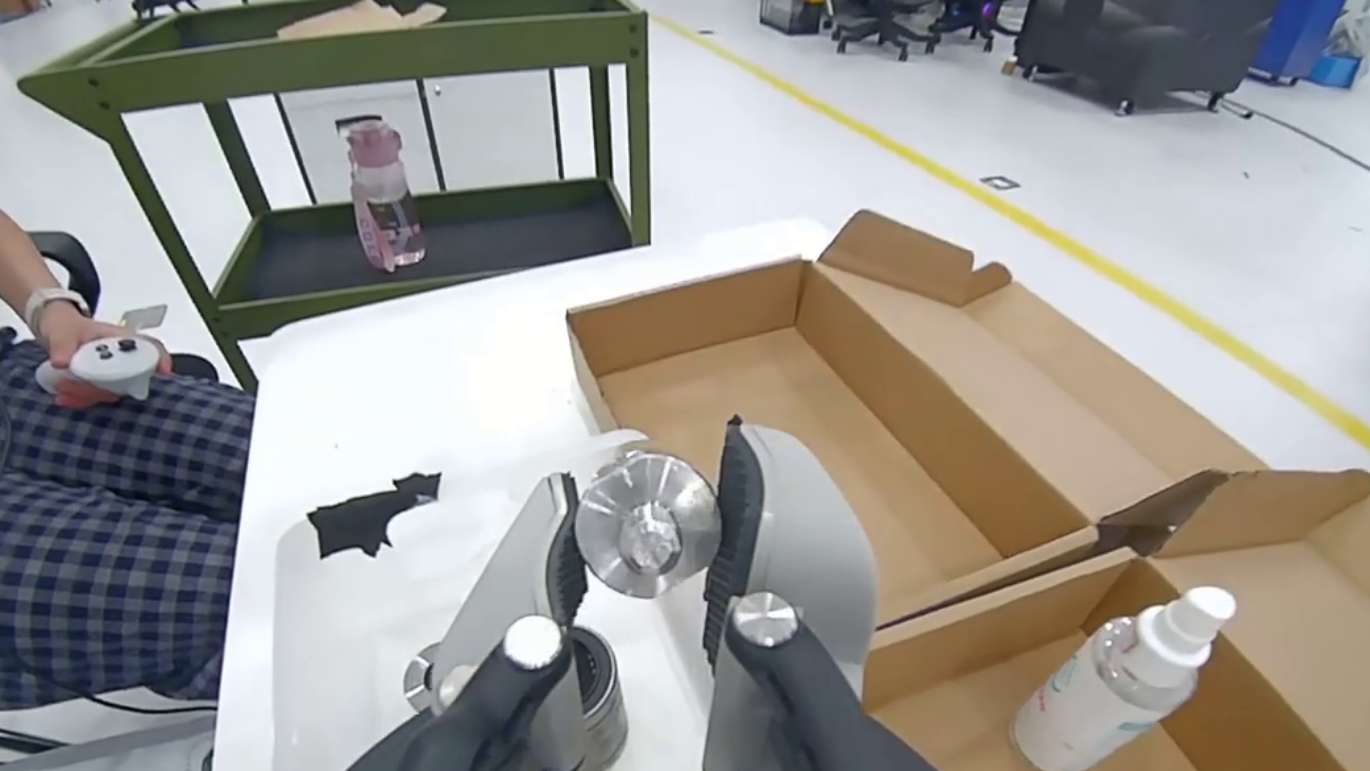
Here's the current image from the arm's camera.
teleop here, will the white bottle seen at (1129, 675) fit between the pads at 4 inches open? Yes or no?
Answer: Yes.
